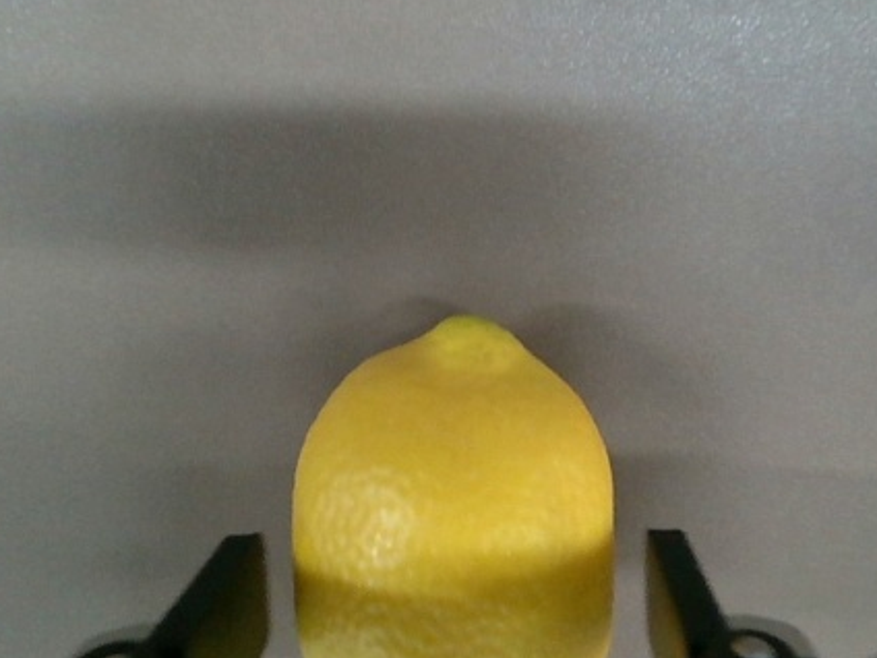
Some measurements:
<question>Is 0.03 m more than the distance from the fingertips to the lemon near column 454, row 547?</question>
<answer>no</answer>
